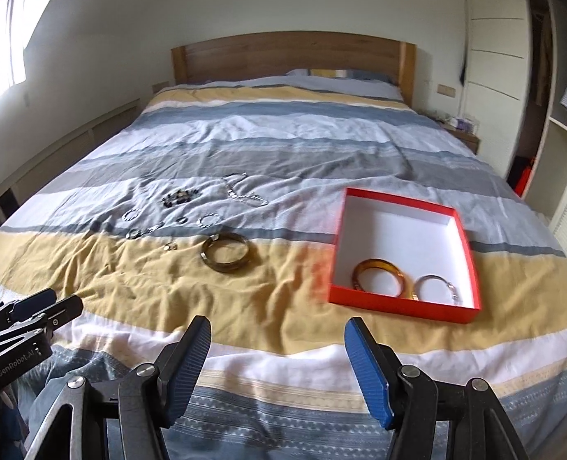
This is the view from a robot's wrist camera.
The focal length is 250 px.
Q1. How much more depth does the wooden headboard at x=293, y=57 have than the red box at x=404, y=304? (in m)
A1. about 1.289 metres

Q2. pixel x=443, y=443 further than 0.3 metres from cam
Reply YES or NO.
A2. NO

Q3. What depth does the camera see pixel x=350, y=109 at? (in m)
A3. about 1.091 metres

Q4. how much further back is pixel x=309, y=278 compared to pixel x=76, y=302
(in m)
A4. about 0.171 metres

